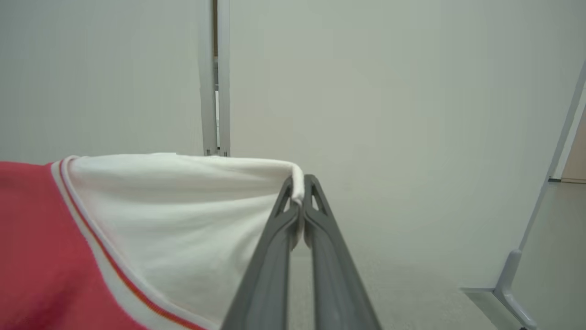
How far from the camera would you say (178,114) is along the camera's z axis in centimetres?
63.6

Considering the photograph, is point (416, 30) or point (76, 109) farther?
point (76, 109)

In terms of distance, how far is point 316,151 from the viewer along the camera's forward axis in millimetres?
646

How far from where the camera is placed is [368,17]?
0.561 meters

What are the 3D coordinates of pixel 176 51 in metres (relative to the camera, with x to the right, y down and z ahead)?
(-0.306, -0.299, 0.589)

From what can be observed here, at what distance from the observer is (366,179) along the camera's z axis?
664 mm

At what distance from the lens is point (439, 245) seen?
71.5cm

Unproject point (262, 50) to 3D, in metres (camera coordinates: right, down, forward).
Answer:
(-0.078, -0.294, 0.582)

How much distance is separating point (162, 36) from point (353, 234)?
2.563 ft

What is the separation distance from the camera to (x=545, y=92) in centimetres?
59.2

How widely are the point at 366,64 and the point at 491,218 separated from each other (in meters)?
0.618

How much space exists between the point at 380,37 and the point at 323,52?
149mm

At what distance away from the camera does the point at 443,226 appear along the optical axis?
27.45 inches

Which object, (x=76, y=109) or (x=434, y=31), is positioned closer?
(x=434, y=31)

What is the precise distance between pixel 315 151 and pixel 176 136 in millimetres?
407

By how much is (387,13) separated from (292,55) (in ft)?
0.851

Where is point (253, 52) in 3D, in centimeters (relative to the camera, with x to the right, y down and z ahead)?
(-10.0, -29.0, 58.4)

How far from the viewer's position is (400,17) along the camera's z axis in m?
0.561

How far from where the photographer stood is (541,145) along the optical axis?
629 mm

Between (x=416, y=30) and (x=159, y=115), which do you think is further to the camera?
(x=159, y=115)

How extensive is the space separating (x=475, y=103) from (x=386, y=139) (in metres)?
0.259
